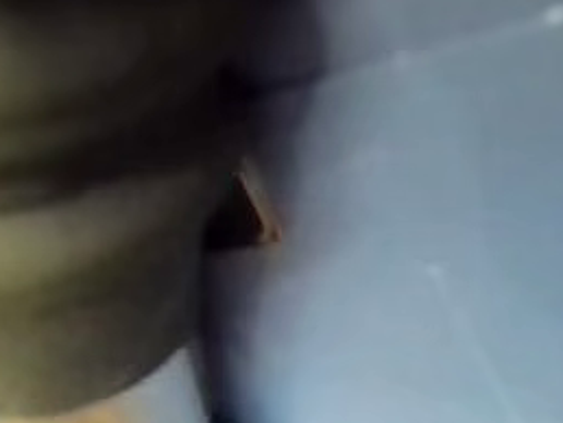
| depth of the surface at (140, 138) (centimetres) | 11.2 |
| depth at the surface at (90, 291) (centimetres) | 11.6 |
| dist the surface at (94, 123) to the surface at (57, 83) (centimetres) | 0.7 |
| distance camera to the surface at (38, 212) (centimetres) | 10.7 |
